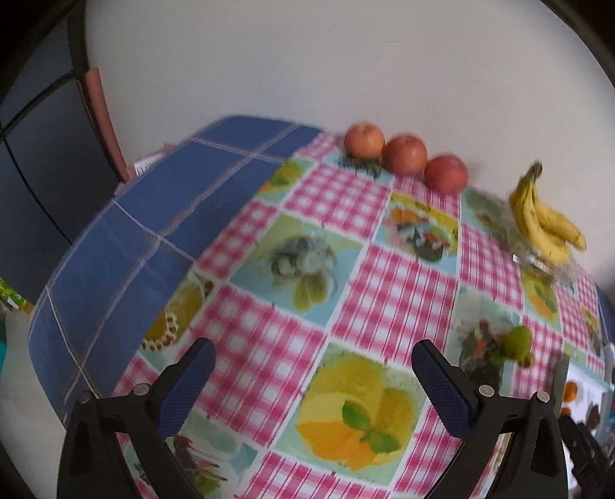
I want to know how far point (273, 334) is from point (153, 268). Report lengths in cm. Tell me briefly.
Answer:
Somewhere around 17.3 cm.
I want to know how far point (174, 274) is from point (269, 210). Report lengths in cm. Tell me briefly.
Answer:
Somewhere around 14.3 cm.
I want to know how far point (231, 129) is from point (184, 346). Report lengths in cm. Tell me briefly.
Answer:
Somewhere around 45.6 cm.
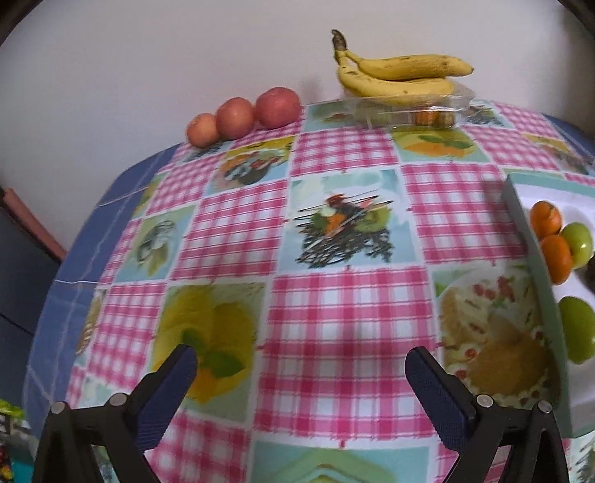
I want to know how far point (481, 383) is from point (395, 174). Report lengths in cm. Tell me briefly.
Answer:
Somewhere around 20.3 cm.
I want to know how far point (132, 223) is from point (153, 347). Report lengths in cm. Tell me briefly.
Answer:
Somewhere around 24.1 cm.
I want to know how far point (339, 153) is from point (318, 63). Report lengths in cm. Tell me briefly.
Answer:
Somewhere around 23.9 cm.
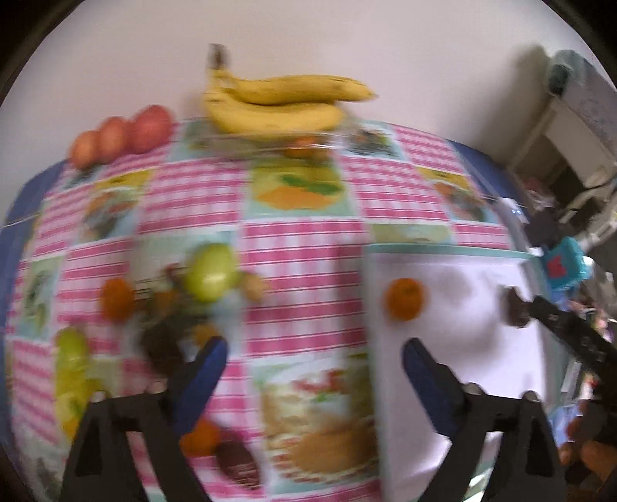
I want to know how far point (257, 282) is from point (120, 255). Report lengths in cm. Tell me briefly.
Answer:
Somewhere around 15.8 cm.
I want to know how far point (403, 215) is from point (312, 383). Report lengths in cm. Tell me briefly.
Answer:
Somewhere around 19.4 cm.
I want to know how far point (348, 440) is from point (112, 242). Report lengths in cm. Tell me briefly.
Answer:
Somewhere around 29.6 cm.
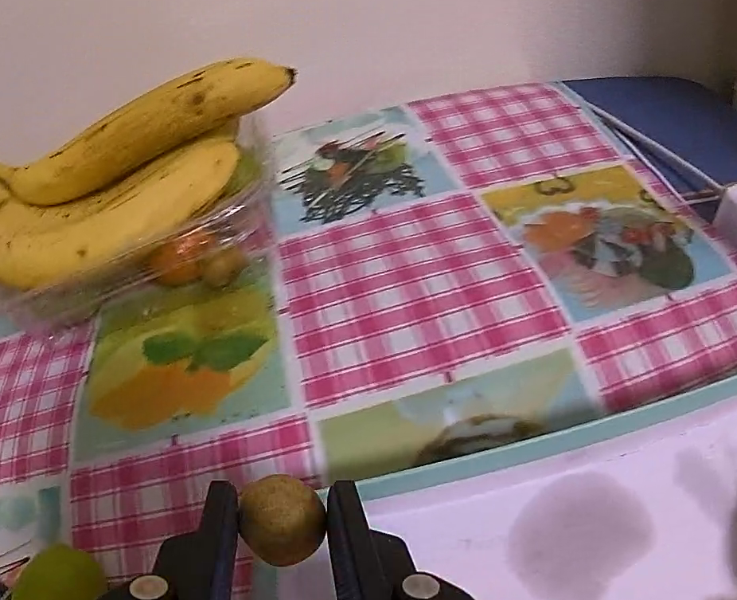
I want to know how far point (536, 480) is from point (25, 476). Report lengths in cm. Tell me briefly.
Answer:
Somewhere around 23.8 cm.
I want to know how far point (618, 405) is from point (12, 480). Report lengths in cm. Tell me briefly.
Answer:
Somewhere around 29.1 cm.
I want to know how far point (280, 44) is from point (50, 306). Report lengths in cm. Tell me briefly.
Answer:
Somewhere around 23.8 cm.
